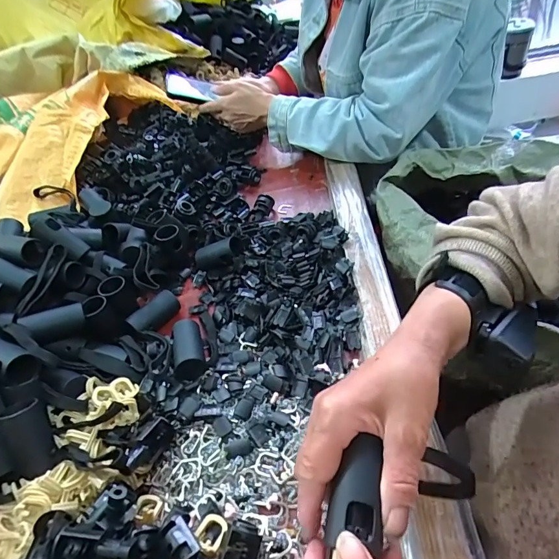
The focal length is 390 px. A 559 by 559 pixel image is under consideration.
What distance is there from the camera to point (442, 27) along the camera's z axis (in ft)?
1.589

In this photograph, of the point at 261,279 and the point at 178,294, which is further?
the point at 178,294

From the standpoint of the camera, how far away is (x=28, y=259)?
43.7 cm

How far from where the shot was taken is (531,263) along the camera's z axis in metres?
0.294

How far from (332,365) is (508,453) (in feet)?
0.519

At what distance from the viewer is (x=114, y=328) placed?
0.449 m

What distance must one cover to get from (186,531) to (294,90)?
0.816 m

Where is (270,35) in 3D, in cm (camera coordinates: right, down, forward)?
(-2.4, -67.4, 107.7)

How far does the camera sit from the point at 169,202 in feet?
1.977

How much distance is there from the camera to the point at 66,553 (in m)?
0.278

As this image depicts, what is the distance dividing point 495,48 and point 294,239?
0.432 metres

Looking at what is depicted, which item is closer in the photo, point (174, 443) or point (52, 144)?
point (174, 443)

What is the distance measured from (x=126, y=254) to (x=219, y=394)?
0.227 metres

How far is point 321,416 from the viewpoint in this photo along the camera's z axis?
227 mm

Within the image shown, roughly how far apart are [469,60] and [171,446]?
2.076ft

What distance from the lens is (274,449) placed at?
1.102 ft

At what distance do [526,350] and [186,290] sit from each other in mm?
379

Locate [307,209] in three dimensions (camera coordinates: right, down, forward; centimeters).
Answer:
(4.3, -10.6, 58.9)

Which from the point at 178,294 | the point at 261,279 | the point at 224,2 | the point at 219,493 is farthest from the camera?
the point at 224,2

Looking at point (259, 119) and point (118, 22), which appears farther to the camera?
point (118, 22)

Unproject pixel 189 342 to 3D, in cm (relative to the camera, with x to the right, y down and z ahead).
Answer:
(-9.2, 6.5, 40.2)

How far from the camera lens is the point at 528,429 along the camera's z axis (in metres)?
0.310

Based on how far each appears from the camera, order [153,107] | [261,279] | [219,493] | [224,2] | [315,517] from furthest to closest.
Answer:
[224,2] > [153,107] > [261,279] > [219,493] > [315,517]
